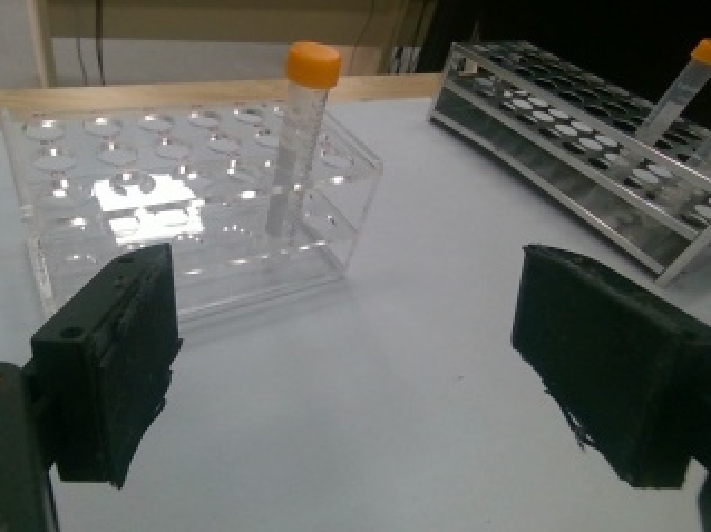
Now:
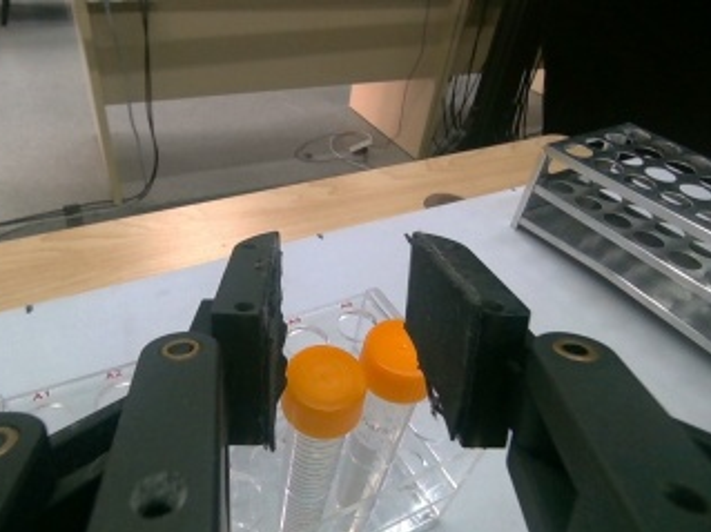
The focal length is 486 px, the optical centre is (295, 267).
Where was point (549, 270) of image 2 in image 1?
[452, 149]
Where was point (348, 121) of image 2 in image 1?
hidden
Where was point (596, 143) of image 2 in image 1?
[495, 48]
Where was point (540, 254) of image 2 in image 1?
[446, 139]
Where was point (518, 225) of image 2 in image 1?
[431, 119]
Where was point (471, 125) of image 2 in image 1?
hidden
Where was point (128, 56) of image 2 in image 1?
out of view
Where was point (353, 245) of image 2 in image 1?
hidden
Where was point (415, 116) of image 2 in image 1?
hidden
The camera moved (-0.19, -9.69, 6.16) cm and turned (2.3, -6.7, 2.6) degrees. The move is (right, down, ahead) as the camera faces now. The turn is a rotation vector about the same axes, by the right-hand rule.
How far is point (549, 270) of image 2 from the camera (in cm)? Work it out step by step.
In image 1: (452, 149)
Lens distortion: small
Without the rotation = (452, 149) rotated by (-2.3, 6.7, -2.6) degrees = (510, 156)
Shift in y = 156 − 270 = -114 px
Pixels from centre = 156 − 267 = -111 px
Depth = (focal length × move down − pixels from centre × move ahead) ÷ shift = (486 × (-9.69) − (-111) × 6.16) ÷ (-114) = (-4709.34 − (-683.76)) ÷ (-114) = -4025.58 ÷ (-114) = 35.3 cm
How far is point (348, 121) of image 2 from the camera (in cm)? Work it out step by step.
In image 1: hidden, so can't triangulate
Depth by eye ≈ 221.4 cm
